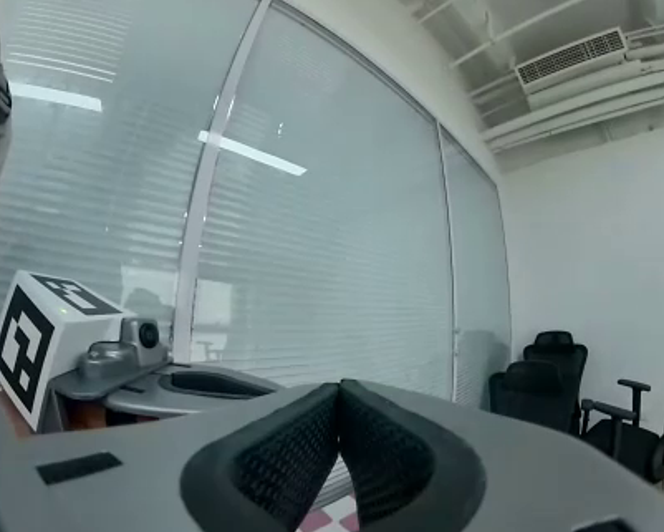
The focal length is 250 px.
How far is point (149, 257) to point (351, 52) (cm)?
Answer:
Approx. 106.6 cm.
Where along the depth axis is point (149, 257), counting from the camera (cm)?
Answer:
Approx. 43.7 cm.
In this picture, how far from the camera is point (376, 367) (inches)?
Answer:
Approx. 29.5 in.
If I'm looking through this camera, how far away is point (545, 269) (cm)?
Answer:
Approx. 164.2 cm.
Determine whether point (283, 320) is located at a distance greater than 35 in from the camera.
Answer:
No.
